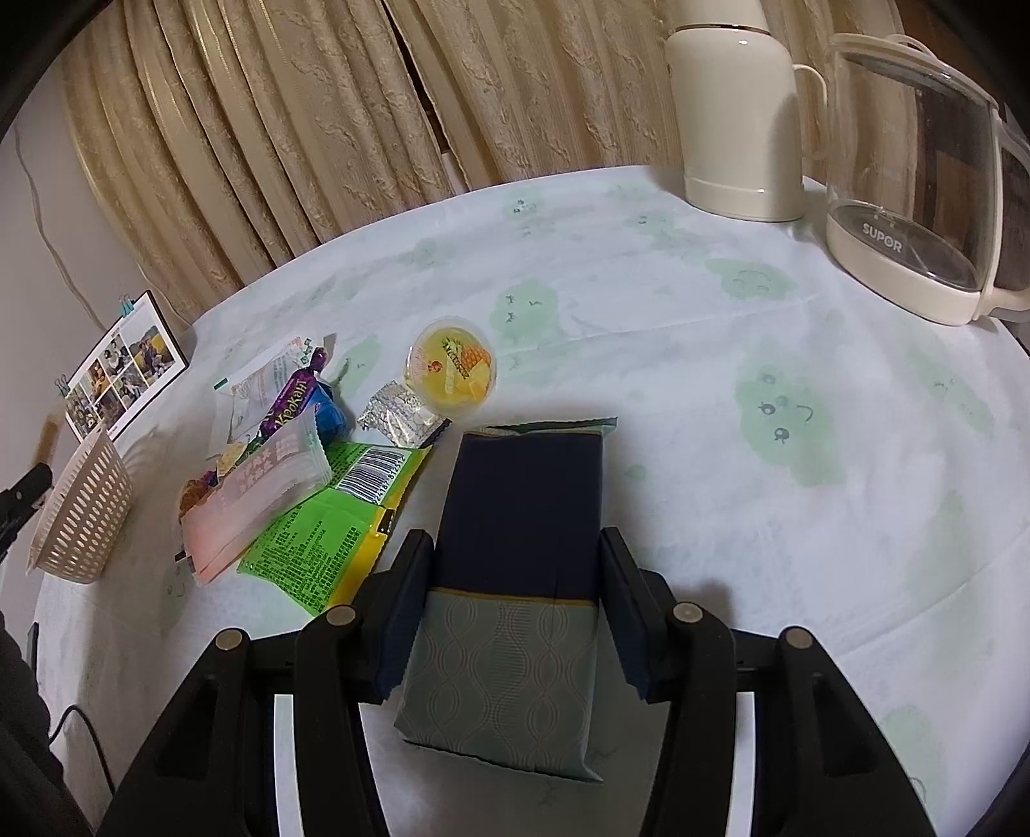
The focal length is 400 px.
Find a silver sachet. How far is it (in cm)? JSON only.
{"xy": [402, 413], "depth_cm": 18.9}
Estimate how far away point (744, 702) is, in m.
0.078
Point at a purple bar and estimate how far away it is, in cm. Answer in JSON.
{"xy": [293, 407], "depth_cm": 19.0}
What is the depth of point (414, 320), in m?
0.269
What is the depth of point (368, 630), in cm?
7.1
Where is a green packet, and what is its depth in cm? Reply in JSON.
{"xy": [322, 534], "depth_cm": 14.4}
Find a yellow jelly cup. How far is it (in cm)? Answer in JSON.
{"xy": [452, 366], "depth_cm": 18.1}
